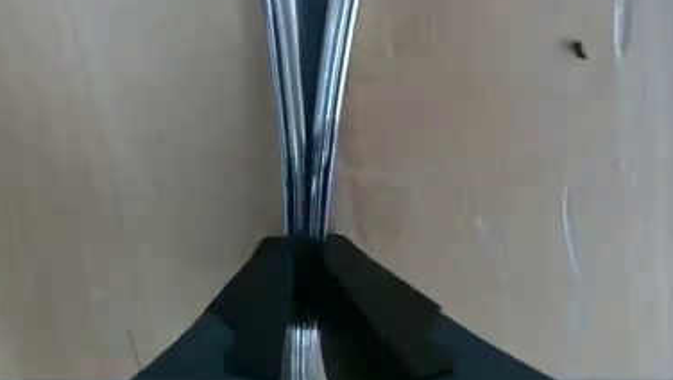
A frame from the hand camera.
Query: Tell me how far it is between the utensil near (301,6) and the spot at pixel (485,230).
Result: Around 4.9 centimeters
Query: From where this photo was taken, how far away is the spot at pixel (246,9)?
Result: Around 9.3 centimeters
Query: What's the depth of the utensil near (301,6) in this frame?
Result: Around 9.2 centimeters
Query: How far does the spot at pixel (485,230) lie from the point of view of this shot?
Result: Around 10.5 centimeters
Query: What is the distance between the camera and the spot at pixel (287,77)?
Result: Around 9.5 centimeters
